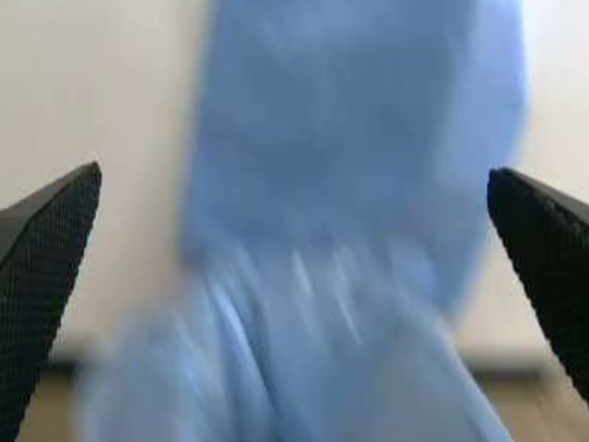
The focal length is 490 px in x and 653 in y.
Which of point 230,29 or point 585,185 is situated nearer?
point 230,29

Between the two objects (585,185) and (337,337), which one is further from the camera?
(585,185)

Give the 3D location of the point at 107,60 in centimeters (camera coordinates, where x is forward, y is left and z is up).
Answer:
(41.0, 16.4, 10.5)

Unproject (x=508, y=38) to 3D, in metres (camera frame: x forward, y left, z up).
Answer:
(0.469, -0.202, 0.130)

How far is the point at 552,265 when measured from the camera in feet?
0.35

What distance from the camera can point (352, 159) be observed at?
18.87 inches

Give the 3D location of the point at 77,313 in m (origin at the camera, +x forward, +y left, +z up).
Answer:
(0.545, 0.249, -0.080)

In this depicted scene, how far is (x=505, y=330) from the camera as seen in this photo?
821 millimetres

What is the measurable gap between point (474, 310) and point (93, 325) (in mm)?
544

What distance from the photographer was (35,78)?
1.311 ft

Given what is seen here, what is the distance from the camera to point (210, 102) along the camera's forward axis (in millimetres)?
444

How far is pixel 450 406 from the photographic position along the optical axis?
0.38 m

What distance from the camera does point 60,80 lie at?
406 millimetres

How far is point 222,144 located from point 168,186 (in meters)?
0.07

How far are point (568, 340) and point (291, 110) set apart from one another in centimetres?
37.0

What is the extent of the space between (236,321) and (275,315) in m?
0.04

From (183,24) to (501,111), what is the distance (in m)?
0.32

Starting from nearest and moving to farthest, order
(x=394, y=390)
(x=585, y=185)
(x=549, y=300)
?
(x=549, y=300) < (x=394, y=390) < (x=585, y=185)

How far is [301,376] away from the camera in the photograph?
397 millimetres

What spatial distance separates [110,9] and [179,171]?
0.463ft

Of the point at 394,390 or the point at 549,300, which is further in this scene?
the point at 394,390

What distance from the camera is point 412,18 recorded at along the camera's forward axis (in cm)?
42.1

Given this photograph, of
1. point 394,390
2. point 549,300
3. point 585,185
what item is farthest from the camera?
point 585,185
